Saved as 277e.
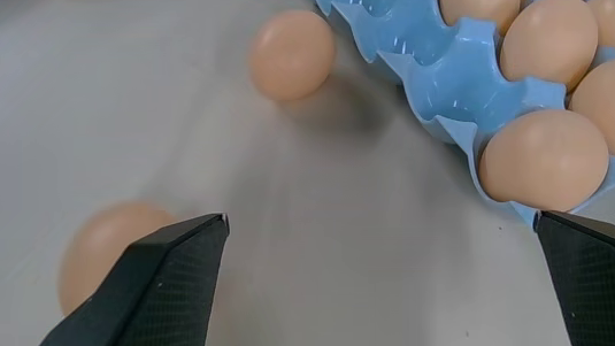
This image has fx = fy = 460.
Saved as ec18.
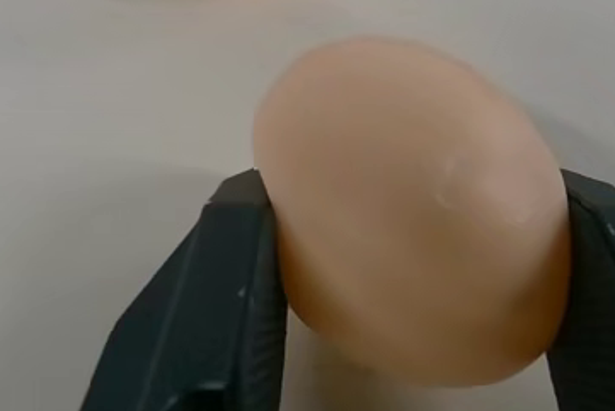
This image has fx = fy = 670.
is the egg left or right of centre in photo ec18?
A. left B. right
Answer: B
